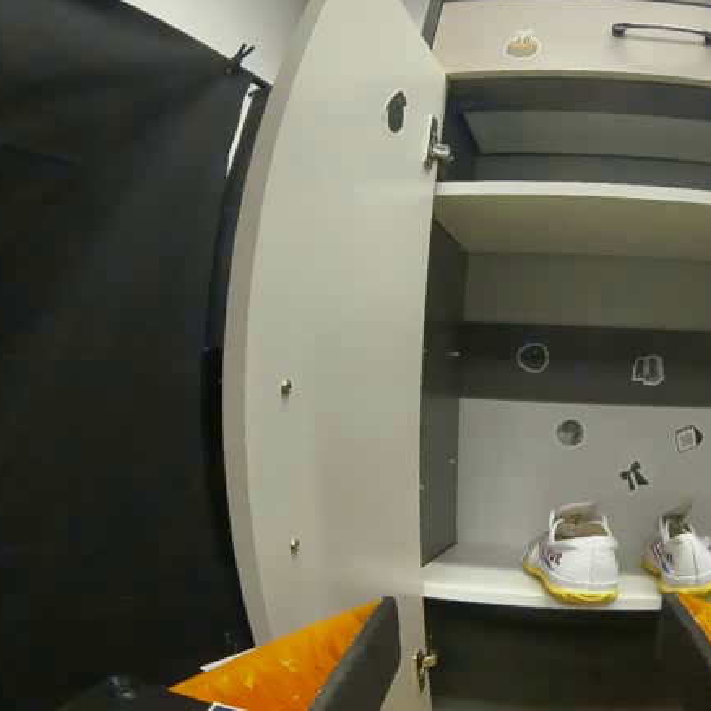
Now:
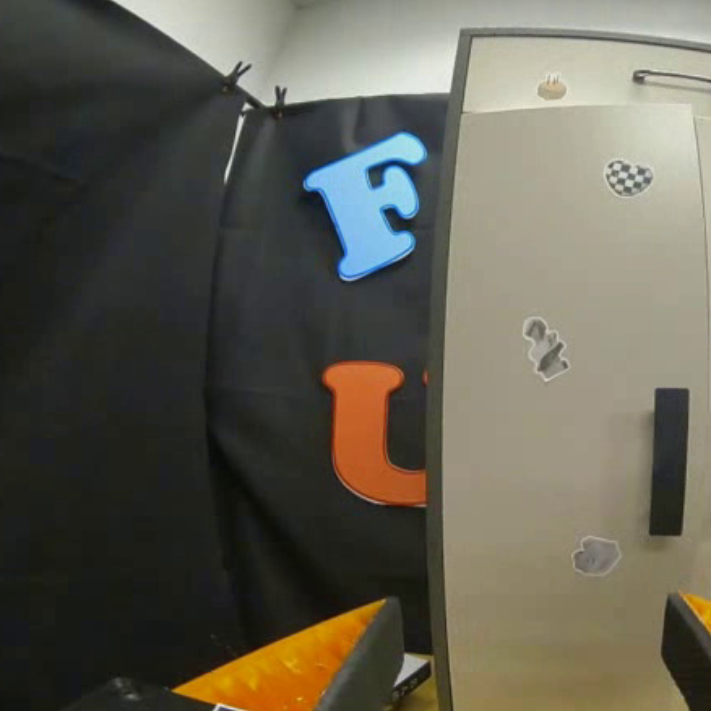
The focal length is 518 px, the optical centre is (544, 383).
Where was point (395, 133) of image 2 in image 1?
hidden
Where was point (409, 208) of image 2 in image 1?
hidden
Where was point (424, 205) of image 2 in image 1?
hidden
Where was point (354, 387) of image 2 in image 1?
hidden
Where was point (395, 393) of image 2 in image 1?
hidden
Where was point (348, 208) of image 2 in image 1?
hidden
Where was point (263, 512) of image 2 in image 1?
hidden
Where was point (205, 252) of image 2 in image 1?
[208, 230]
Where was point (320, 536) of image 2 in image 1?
hidden
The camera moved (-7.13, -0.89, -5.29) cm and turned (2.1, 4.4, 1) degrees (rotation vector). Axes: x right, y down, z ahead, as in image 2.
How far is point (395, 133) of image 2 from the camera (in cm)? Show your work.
In image 1: hidden, so can't triangulate
Depth ≈ 104.7 cm
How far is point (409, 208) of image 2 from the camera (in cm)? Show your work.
In image 1: hidden, so can't triangulate
Depth ≈ 105.1 cm
